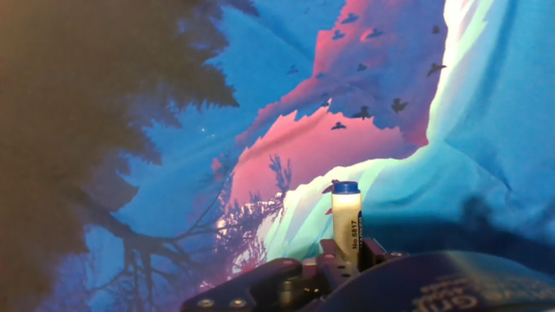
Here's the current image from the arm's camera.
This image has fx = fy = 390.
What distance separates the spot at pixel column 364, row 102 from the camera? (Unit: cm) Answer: The estimated depth of the spot at pixel column 364, row 102 from the camera is 38.1 centimeters.
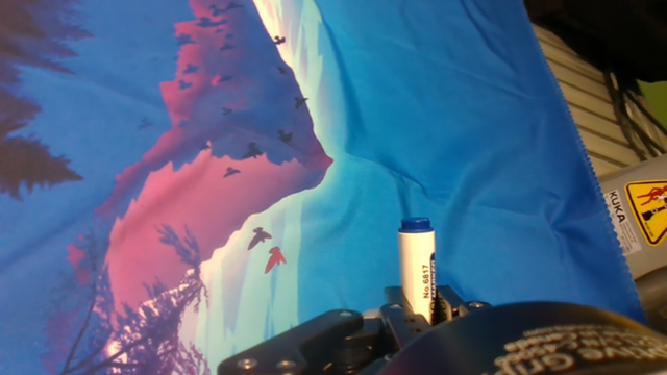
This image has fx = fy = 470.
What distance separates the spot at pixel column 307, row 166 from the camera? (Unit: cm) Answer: The estimated depth of the spot at pixel column 307, row 166 from the camera is 39.2 centimeters.
